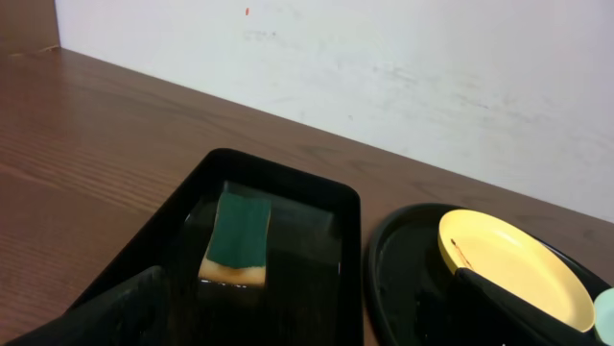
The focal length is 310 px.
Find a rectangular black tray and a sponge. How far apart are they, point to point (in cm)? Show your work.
Rectangular black tray: at (308, 310), depth ≈ 27.4 cm
Sponge: at (233, 264), depth ≈ 26.0 cm
Gap across the image ≈ 7.7 cm
Depth gap = 27.4 - 26.0 = 1.4 cm
Total distance = sqrt(gap across the image^2 + depth gap^2) = sqrt(7.7^2 + 1.4^2) = 7.8 cm
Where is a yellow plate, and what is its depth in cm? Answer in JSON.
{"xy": [484, 245], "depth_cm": 43.0}
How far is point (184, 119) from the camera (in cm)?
50.4
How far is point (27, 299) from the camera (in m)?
0.22
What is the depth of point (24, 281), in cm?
22.9
